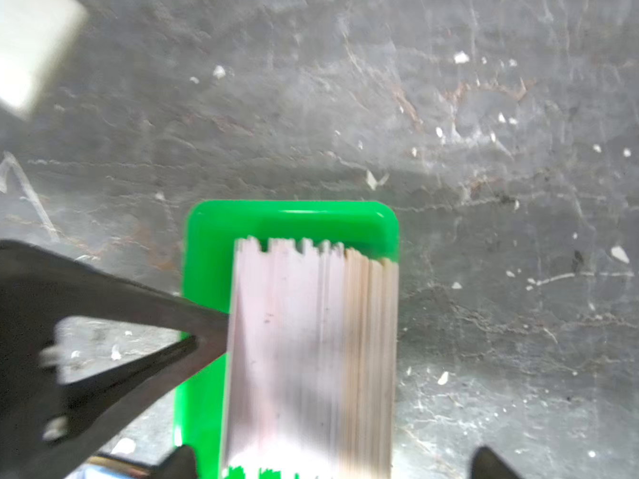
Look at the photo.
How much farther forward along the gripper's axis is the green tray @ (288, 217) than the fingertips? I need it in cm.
About 7.6 centimeters.
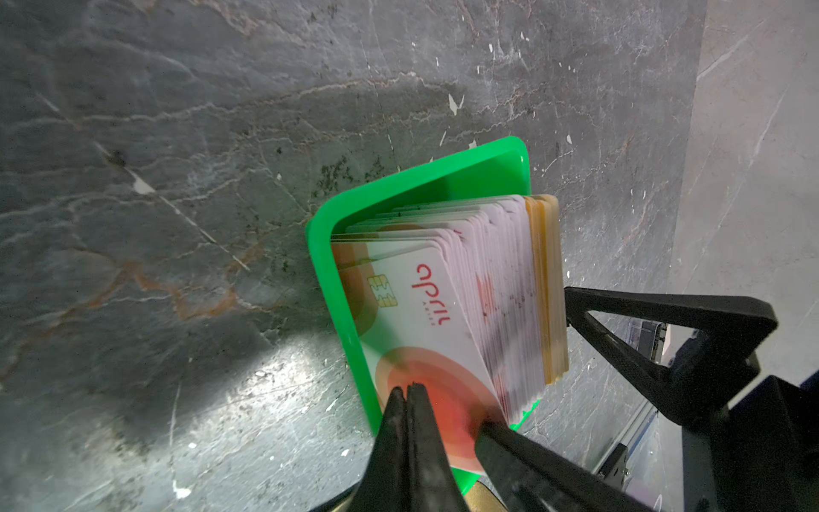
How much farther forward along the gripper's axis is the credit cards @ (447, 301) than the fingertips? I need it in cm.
About 0.6 centimeters.
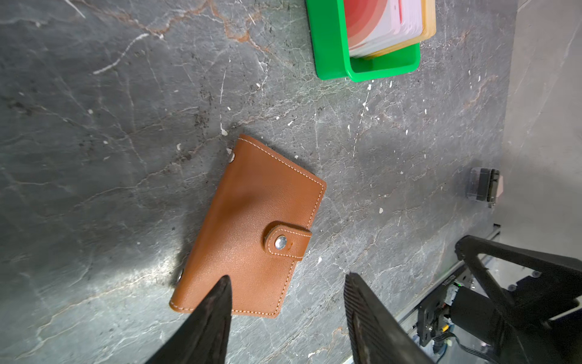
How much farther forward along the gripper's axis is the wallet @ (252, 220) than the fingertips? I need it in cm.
About 4.6 centimeters.
